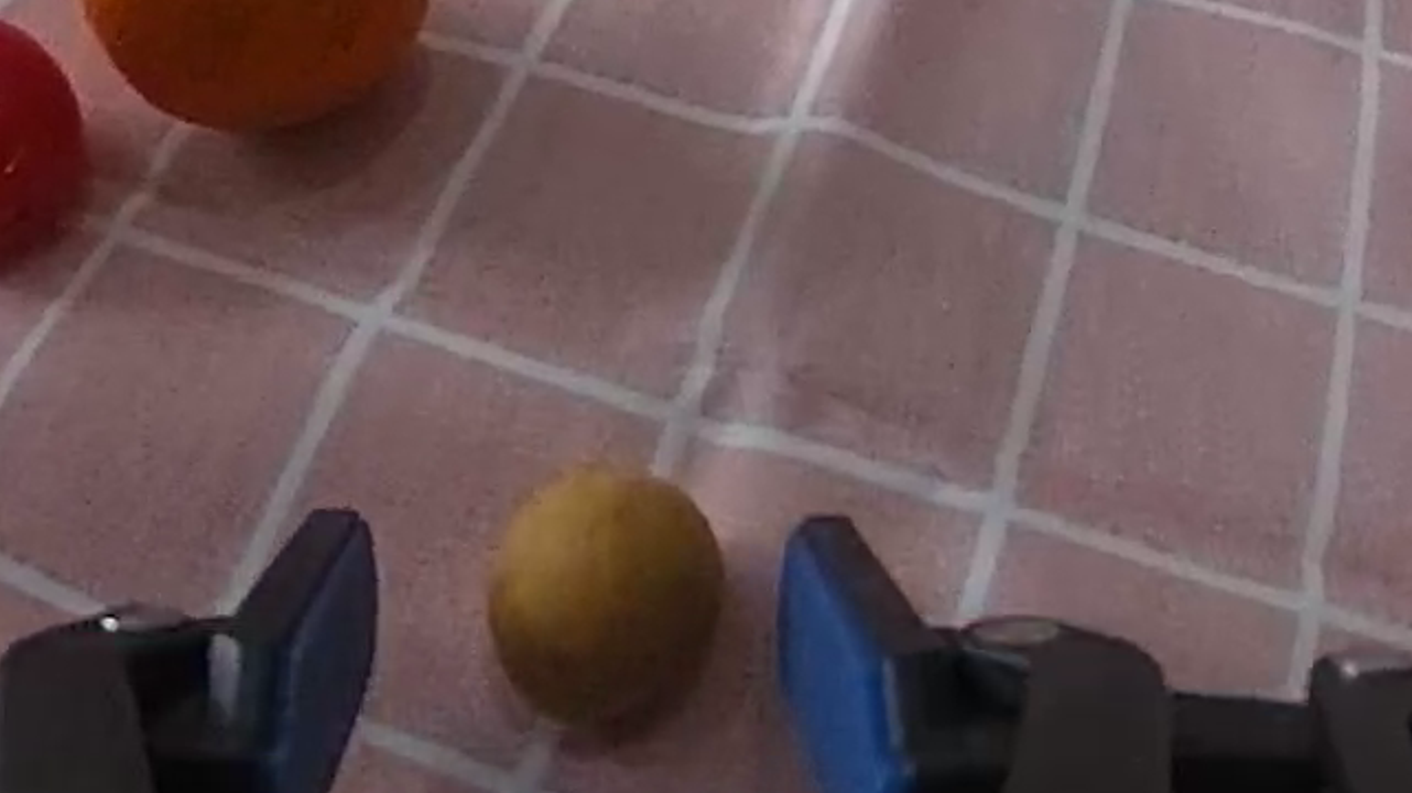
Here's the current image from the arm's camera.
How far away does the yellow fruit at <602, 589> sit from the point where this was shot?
15.9 cm, roughly.
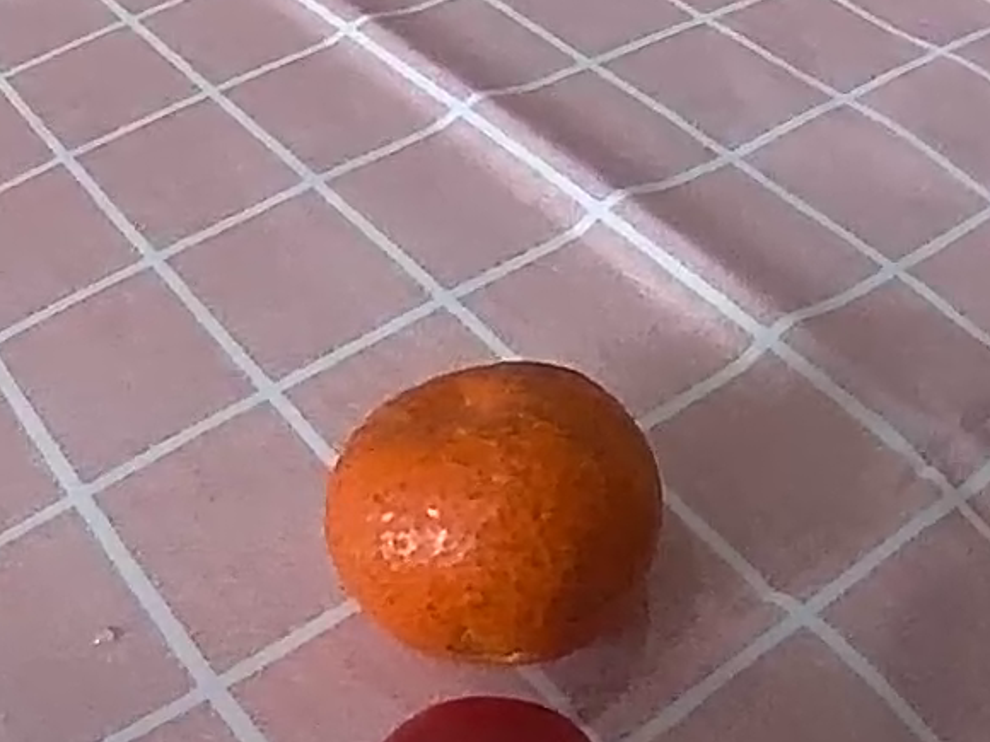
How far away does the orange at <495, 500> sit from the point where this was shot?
16.4 cm, roughly.
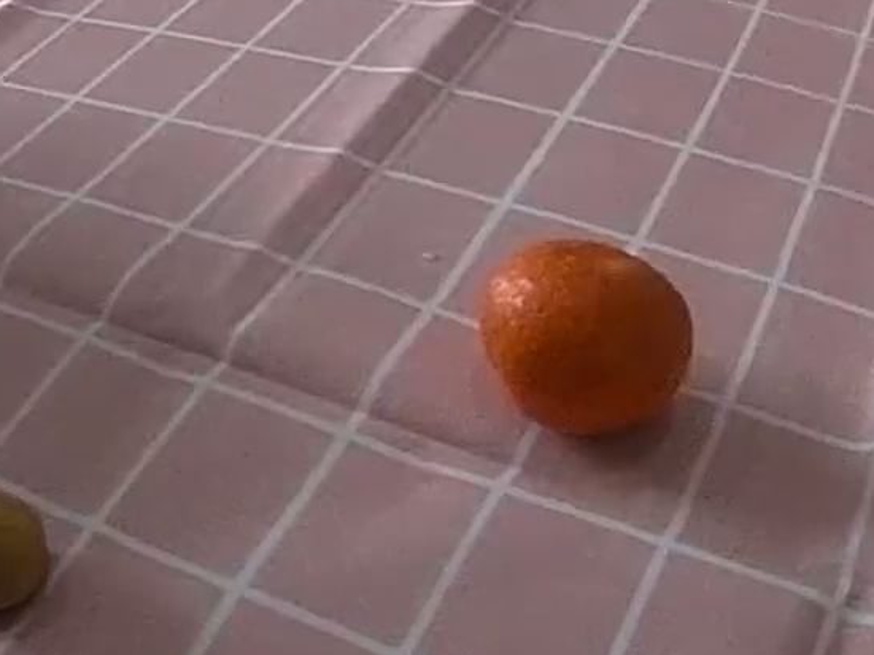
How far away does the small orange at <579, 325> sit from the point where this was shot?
24.0 cm, roughly.
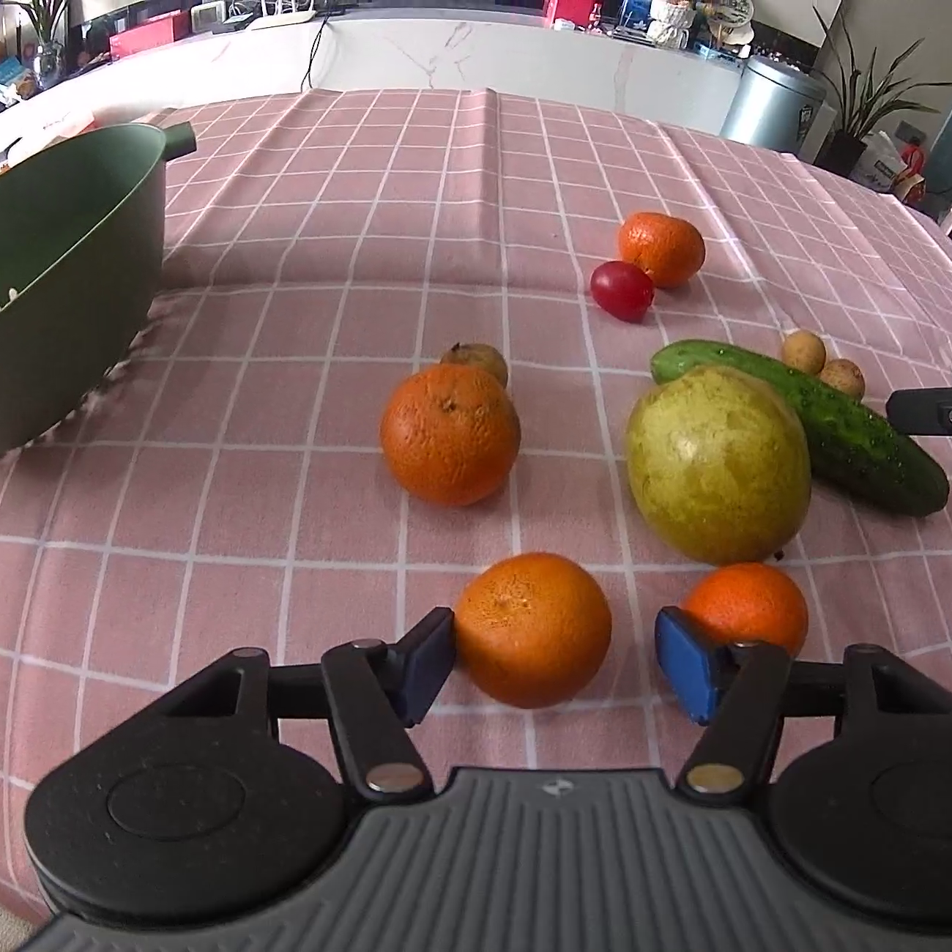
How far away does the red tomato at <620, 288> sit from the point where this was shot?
25.0 cm, roughly.
